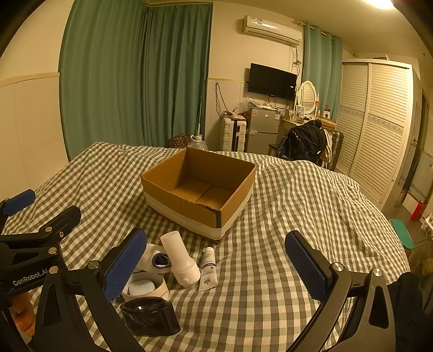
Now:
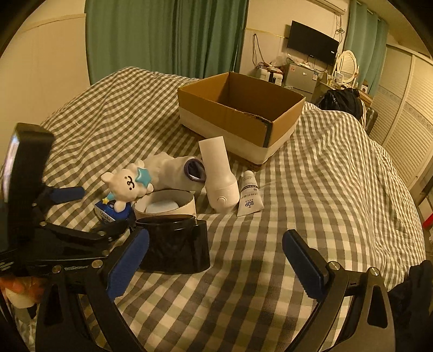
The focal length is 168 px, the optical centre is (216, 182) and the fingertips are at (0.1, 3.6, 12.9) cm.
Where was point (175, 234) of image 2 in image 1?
[152, 314]
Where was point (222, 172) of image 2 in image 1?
[183, 260]
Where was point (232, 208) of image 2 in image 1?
[194, 284]
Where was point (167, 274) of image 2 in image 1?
[152, 336]
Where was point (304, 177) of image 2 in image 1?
[257, 246]
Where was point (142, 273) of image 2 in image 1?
[135, 336]
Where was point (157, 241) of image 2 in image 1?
[140, 317]
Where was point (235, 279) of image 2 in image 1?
[197, 338]
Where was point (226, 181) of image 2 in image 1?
[187, 265]
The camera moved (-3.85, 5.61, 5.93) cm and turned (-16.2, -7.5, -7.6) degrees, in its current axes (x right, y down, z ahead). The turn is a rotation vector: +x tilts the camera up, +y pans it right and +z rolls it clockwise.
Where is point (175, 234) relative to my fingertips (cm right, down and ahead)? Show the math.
Match in image 1: (152, 314)
Lens distortion: too large to triangulate
Depth by eye: about 12.4 cm
Right of the camera: about -3.2 cm
Down from the camera: about 4.1 cm
From the fingertips = (right, down, depth) - fingertips = (-3.2, 4.1, 12.4) - (0.1, 3.6, 12.9) = (-3.3, 0.5, -0.5) cm
If I closed now, would that point be between the fingertips? maybe
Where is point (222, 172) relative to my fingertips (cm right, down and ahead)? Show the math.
Match in image 1: (183, 260)
Lens distortion: too large to triangulate
Depth by eye: about 20.7 cm
Right of the camera = (x - centre x) * depth / focal length = (222 - 216) * 20.7 / 168 = 0.7 cm
Down from the camera = (y - centre y) * depth / focal length = (172 - 182) * 20.7 / 168 = -1.2 cm
From the fingertips = (right, down, depth) - fingertips = (0.7, -1.2, 20.7) - (0.1, 3.6, 12.9) = (0.6, -4.8, 7.8) cm
If I closed now, would that point be between the fingertips? no
